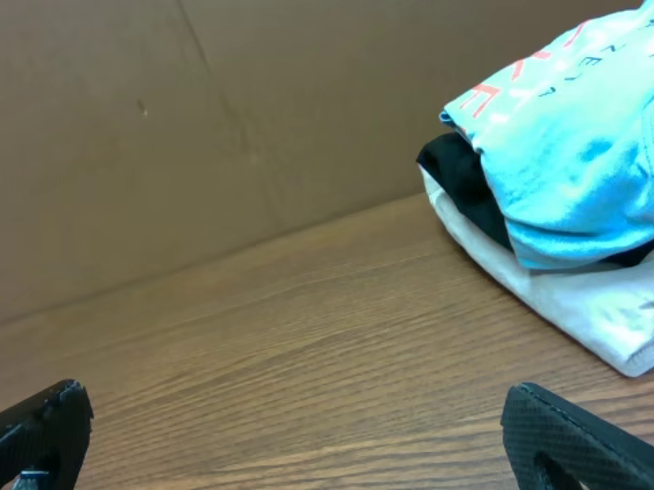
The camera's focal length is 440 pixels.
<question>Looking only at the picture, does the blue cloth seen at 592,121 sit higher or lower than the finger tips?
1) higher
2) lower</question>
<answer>1</answer>
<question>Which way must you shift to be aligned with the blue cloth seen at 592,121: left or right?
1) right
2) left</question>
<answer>1</answer>
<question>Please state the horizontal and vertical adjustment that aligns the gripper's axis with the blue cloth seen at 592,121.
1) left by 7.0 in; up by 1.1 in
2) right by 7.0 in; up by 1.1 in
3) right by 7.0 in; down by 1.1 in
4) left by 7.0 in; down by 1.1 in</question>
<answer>2</answer>
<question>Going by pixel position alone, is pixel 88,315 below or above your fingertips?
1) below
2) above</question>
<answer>2</answer>
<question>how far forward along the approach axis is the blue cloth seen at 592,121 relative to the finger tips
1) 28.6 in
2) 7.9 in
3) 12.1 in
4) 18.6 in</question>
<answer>2</answer>
